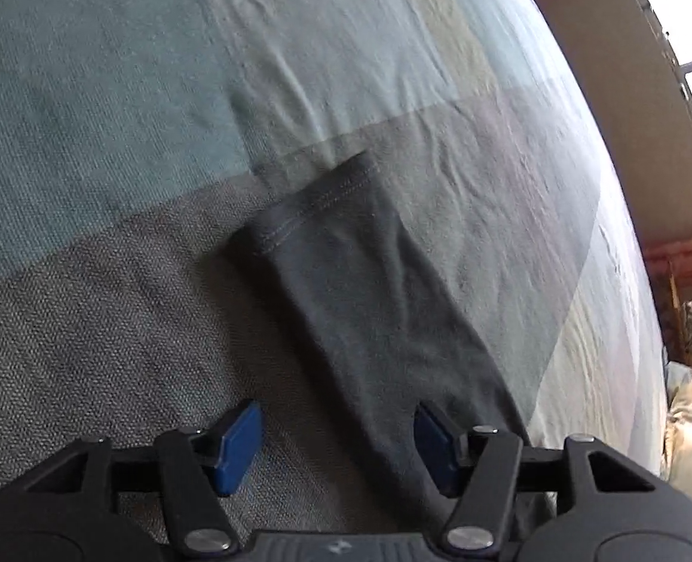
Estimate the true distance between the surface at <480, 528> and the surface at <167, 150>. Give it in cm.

15.9cm.

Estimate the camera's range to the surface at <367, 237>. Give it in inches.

8.7in.

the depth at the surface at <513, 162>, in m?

0.404m.

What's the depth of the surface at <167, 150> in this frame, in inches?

6.2in.

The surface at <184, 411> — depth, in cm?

14.0cm.

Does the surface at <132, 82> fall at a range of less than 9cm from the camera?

No.

